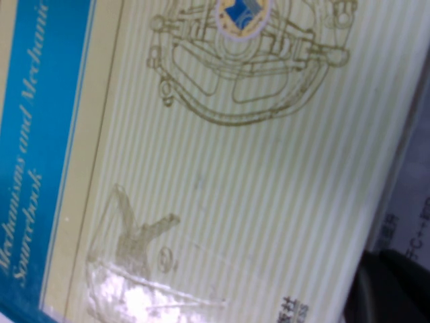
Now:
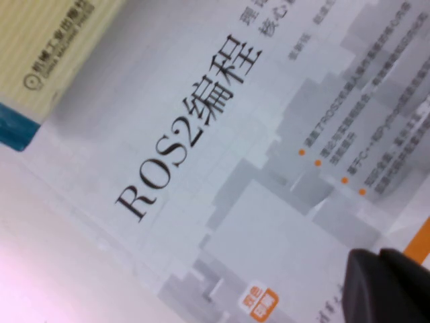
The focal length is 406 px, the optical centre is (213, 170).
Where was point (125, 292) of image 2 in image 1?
out of view
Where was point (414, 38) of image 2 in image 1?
out of view
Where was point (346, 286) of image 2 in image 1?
on the gripper
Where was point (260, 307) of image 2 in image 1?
out of view
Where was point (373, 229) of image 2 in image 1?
out of view
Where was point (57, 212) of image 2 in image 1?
out of view
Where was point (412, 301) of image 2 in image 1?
on the gripper
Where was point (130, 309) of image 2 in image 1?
out of view
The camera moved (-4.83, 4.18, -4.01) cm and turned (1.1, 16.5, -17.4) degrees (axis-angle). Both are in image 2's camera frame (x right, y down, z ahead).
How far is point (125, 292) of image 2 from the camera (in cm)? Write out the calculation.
In image 1: out of view, so can't triangulate
Depth ≈ 19.6 cm
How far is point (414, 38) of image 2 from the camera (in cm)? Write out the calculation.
In image 1: out of view, so can't triangulate
Depth ≈ 17.4 cm
